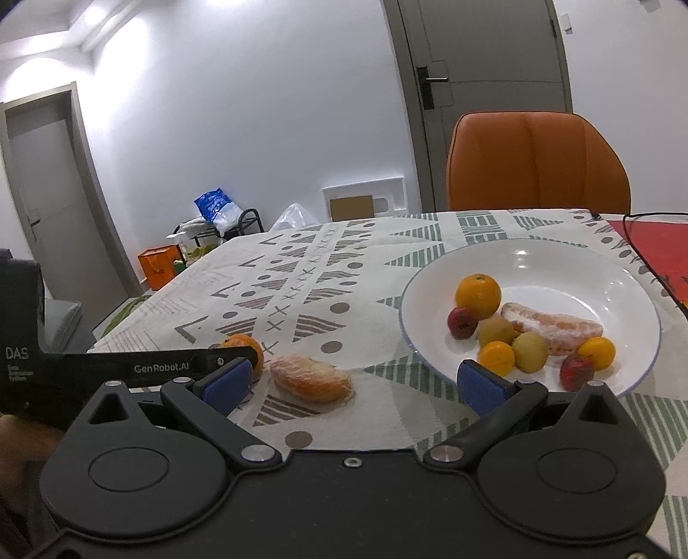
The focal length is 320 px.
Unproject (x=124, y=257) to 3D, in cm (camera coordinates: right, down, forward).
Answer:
(-192.3, -22.2, 218.9)

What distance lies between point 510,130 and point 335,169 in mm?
1201

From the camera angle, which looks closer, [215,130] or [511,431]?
[511,431]

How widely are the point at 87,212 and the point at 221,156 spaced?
136.6 centimetres

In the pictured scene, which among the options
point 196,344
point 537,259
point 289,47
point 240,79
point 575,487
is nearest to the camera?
point 575,487

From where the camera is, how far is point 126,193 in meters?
2.10

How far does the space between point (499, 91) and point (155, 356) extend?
1.71m

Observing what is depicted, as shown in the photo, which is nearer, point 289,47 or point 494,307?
point 494,307

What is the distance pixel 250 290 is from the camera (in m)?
0.39

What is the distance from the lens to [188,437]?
0.185 feet

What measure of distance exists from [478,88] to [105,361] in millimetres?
1711

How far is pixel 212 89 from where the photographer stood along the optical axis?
5.129ft

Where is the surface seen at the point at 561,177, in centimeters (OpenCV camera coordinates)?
(49.8, -25.6, 62.3)

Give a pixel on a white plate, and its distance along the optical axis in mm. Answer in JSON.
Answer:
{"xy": [558, 258], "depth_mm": 258}

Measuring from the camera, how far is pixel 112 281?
2.19 meters

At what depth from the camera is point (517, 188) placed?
65.2 cm

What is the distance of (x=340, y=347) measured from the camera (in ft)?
0.88

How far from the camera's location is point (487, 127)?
63.0cm
